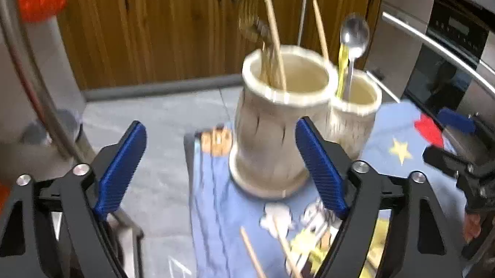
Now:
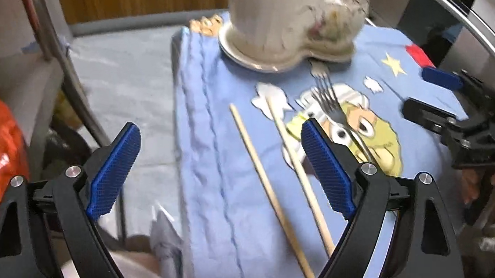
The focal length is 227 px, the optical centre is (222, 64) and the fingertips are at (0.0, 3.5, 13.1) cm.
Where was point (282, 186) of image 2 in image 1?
out of view
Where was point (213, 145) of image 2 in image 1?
[225, 267]
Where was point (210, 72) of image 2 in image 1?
[221, 199]
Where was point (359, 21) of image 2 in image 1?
[363, 141]
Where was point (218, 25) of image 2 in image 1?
[228, 142]
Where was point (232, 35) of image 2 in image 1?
[240, 165]
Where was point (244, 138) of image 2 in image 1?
[251, 256]
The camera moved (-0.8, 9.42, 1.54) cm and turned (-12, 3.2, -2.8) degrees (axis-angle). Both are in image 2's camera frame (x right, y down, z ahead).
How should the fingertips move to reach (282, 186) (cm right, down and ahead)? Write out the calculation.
Same point in image 1: out of view, so can't triangulate
Depth ≈ 15.7 cm
Right of the camera ≈ 4.8 cm
Down from the camera ≈ 9.7 cm
From the fingertips = (right, down, depth) - fingertips = (4.8, 9.7, 15.7) - (0.0, 3.5, 13.1) = (4.8, 6.2, 2.6) cm
Would closing now pinch that exact spot? no
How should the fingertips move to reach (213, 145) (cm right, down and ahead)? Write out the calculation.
Same point in image 1: (225, 267)
Lens distortion: too large to triangulate
Depth ≈ 17.6 cm
Right of the camera ≈ -0.8 cm
Down from the camera ≈ 6.6 cm
From the fingertips = (right, down, depth) - fingertips = (-0.8, 6.6, 17.6) - (0.0, 3.5, 13.1) = (-0.8, 3.1, 4.5) cm
Would closing now pinch that exact spot? no
